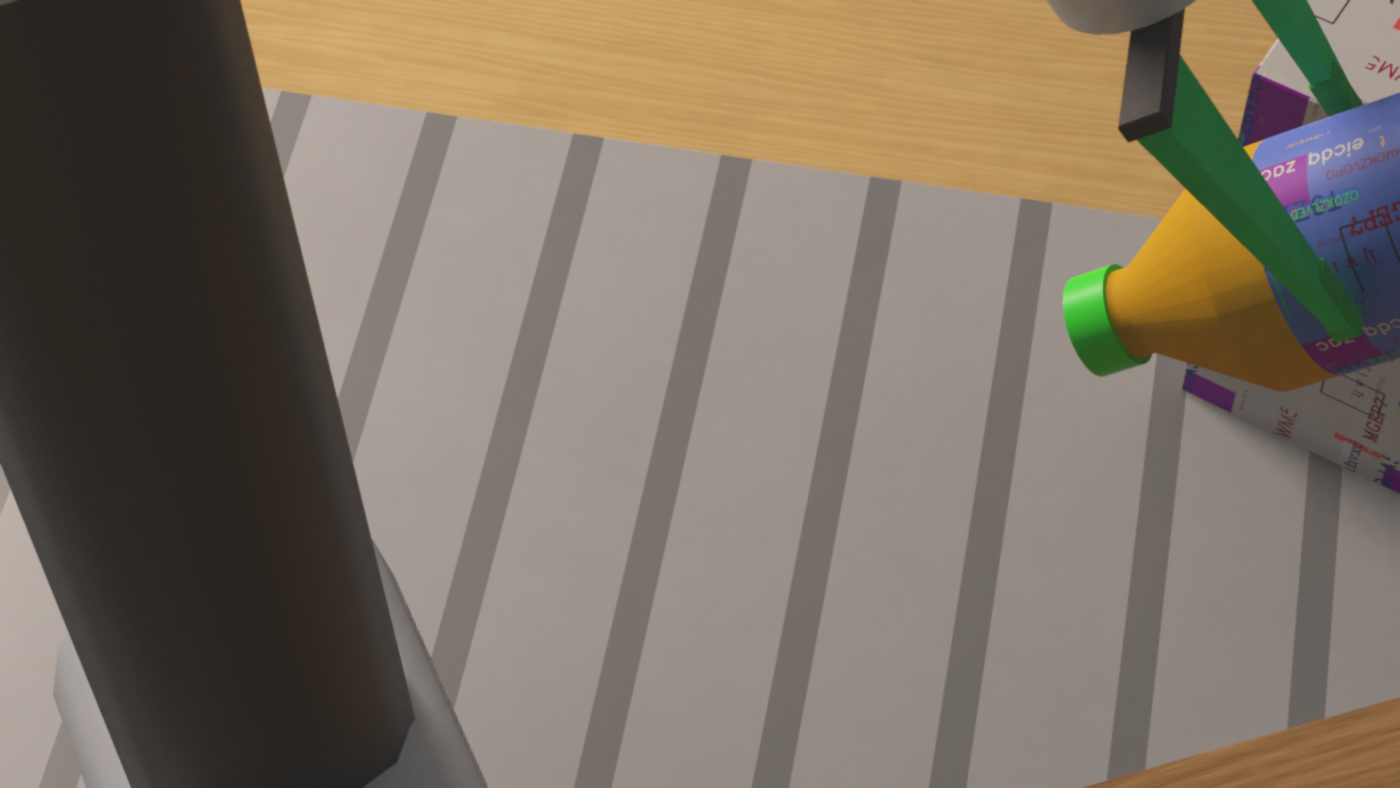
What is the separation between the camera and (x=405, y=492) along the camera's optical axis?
43.07 inches

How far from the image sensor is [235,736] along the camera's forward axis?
776 mm

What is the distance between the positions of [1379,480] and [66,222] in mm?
605

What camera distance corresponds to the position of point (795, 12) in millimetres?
2087

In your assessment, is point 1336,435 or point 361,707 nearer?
point 361,707

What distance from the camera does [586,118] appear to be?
2029 mm

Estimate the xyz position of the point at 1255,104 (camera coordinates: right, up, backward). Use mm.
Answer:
(174, 91, -1004)

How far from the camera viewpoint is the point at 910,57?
2065 millimetres

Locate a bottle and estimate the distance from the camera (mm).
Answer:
(1234, 295), 866 mm

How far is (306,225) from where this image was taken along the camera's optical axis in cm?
116.5

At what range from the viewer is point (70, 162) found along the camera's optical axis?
0.60 meters

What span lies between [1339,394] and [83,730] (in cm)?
44.6

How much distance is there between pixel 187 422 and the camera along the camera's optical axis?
26.50 inches

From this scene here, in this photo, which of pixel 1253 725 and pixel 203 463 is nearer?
pixel 203 463

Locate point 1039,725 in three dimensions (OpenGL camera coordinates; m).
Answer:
(0.110, -0.108, -1.042)

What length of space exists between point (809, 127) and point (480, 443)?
950 millimetres

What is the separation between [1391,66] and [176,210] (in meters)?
0.49

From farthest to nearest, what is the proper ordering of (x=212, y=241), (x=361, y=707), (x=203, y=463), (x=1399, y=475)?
1. (x=1399, y=475)
2. (x=361, y=707)
3. (x=203, y=463)
4. (x=212, y=241)
